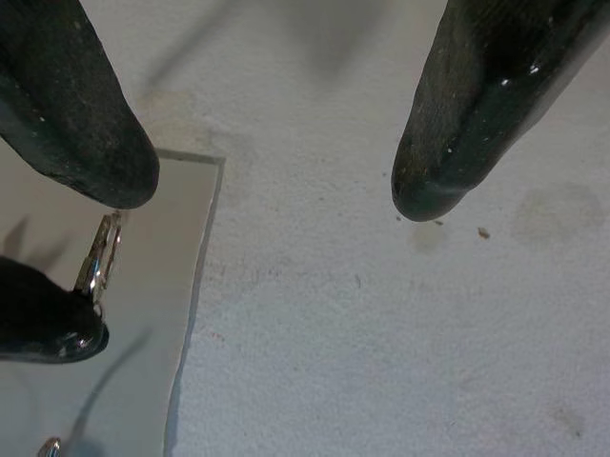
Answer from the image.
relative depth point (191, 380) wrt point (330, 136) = -2.5 in
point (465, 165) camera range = 2.7 in
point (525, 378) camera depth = 9.0 in
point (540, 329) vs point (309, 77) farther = point (309, 77)
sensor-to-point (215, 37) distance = 11.5 in
